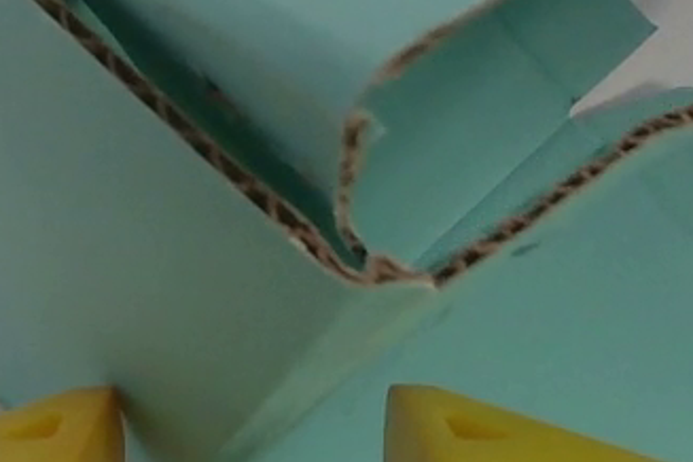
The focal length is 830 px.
In the gripper's camera frame, the direction toward the paper box @ (x=276, y=15) is up.
Relative to the camera, the paper box @ (x=276, y=15) sits at a depth of 6.0 centimeters.
